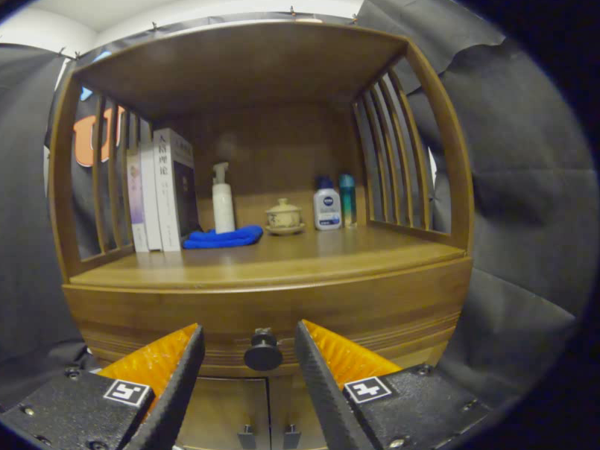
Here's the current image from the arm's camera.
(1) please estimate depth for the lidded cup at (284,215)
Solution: About 0.501 m
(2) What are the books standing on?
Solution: A wooden cabinet shelf
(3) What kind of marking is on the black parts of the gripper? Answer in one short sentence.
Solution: Each side has a small square black-and-white marker tag.
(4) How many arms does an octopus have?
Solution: Eight arms
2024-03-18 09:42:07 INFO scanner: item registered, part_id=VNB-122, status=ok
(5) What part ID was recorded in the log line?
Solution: VNB-122
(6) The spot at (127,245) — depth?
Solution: About 0.366 m
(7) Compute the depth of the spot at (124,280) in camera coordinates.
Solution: About 0.218 m
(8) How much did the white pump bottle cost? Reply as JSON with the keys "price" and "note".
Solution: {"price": null, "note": "The photo can't show what the bottle cost."}
